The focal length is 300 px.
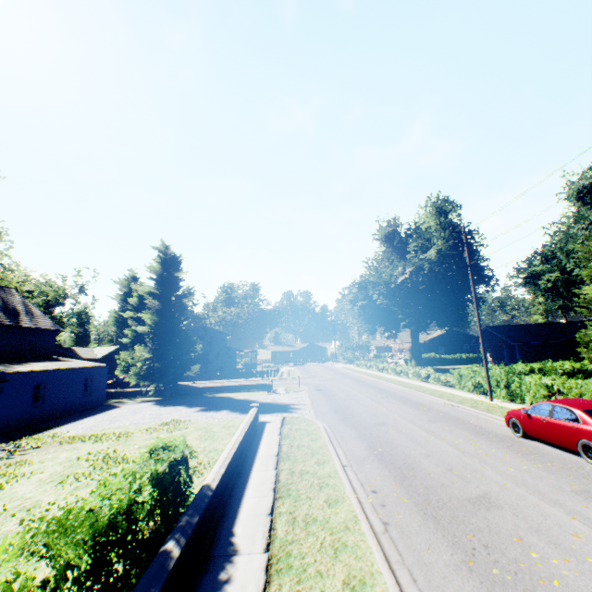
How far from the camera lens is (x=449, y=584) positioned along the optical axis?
480 centimetres

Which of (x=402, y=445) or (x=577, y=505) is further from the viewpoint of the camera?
(x=402, y=445)

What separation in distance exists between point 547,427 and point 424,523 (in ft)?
24.0

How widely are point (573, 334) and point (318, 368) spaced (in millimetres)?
41871

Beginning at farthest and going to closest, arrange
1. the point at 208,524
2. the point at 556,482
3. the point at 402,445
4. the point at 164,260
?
the point at 164,260
the point at 402,445
the point at 556,482
the point at 208,524

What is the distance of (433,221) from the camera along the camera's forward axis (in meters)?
37.3

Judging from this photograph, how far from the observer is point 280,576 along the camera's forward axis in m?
4.99

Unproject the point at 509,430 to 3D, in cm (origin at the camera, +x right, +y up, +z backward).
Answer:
(929, -586, -1289)

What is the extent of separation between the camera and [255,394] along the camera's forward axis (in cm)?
2819

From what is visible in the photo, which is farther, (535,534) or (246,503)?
(246,503)

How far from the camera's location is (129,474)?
5.58 meters

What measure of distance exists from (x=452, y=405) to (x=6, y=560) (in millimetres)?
20495

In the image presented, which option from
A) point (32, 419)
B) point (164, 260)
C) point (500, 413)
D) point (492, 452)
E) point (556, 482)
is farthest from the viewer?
point (164, 260)

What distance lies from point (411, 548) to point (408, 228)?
41.1 metres

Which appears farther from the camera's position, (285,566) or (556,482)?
(556,482)

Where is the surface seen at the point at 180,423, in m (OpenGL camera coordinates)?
(-6.80, -7.51, -17.48)

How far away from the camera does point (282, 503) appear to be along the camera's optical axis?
291 inches

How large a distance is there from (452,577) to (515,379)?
16.4 metres

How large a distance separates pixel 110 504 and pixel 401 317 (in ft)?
137

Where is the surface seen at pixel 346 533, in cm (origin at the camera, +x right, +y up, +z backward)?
(104, -487, -608)

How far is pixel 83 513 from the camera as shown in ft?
14.3

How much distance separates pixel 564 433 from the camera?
32.3 feet

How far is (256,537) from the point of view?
6.09 meters
